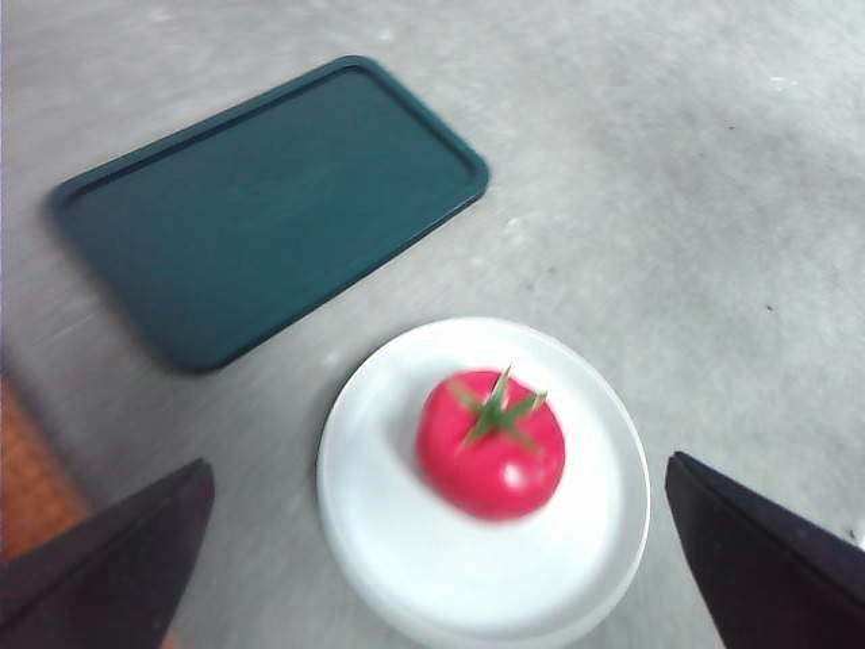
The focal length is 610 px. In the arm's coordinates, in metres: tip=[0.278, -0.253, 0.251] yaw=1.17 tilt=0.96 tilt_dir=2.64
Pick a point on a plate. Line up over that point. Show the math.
Plate: pixel (457, 580)
Going straight down, the gripper lands at: (385, 634)
Gap right in the picture ≈ 0.036 m
Gap up in the picture ≈ 0.025 m
Picture right, in the arm's axes = (cos(yaw), sin(yaw)) = (cos(1.17), sin(1.17)) = (0.390, 0.921)
Picture up, in the arm's axes = (-sin(yaw), cos(yaw)) = (-0.921, 0.390)
Move = gap right · picture right + gap up · picture up = 0.036 · (0.390, 0.921) + 0.025 · (-0.921, 0.390) = (-0.009, 0.043) m
New position = tip + move = (0.278, -0.253) + (-0.009, 0.043) = (0.269, -0.210) m
Distance to move = √((-0.009)² + 0.043²) = 0.044 m
Lined up before the move (within 0.02 m)? 0.044 ≥ 0.02, so no
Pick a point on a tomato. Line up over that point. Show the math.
Tomato: pixel (491, 442)
Going straight down, the gripper lands at: (385, 634)
Gap right in the picture ≈ 0.044 m
Gap up in the picture ≈ 0.075 m
Picture right, in the arm's axes = (cos(yaw), sin(yaw)) = (cos(1.17), sin(1.17)) = (0.390, 0.921)
Picture up, in the arm's axes = (-sin(yaw), cos(yaw)) = (-0.921, 0.390)
Move = gap right · picture right + gap up · picture up = 0.044 · (0.390, 0.921) + 0.075 · (-0.921, 0.390) = (-0.052, 0.070) m
New position = tip + move = (0.278, -0.253) + (-0.052, 0.070) = (0.226, -0.183) m
Distance to move = √((-0.052)² + 0.070²) = 0.087 m
Lined up before the move (within 0.02 m)? 0.087 ≥ 0.02, so no
